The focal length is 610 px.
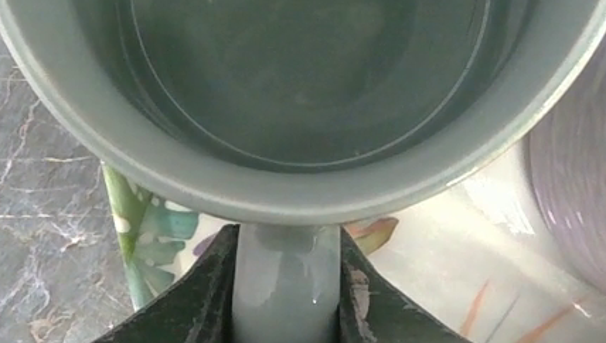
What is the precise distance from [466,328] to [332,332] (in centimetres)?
10.9

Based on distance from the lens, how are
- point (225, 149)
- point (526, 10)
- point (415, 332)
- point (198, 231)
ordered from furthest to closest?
1. point (198, 231)
2. point (225, 149)
3. point (526, 10)
4. point (415, 332)

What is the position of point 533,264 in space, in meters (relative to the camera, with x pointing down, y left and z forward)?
(0.027, -0.067, 0.180)

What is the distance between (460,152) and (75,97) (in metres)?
0.06

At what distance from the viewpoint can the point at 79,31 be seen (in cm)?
11.1

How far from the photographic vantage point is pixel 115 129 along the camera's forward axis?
90 mm

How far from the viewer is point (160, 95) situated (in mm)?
144

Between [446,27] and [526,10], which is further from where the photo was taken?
[446,27]

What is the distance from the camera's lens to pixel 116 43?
0.13m

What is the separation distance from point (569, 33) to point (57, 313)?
0.495ft

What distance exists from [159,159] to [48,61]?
22mm

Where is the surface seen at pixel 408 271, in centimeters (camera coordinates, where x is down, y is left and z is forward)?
(2.8, -3.0, 17.7)

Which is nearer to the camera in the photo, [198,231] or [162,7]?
[162,7]

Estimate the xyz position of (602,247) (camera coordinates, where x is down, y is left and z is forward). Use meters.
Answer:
(0.018, -0.073, 0.150)

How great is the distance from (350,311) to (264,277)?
0.048ft

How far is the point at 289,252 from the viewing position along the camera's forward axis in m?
0.10

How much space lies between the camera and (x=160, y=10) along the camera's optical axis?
0.483 feet

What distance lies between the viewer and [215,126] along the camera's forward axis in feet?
0.48

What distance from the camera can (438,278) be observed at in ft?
0.58

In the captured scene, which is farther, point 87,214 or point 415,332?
point 87,214

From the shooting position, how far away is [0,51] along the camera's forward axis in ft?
0.55

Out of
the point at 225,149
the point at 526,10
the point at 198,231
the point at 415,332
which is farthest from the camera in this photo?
the point at 198,231

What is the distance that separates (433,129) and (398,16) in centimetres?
3.3
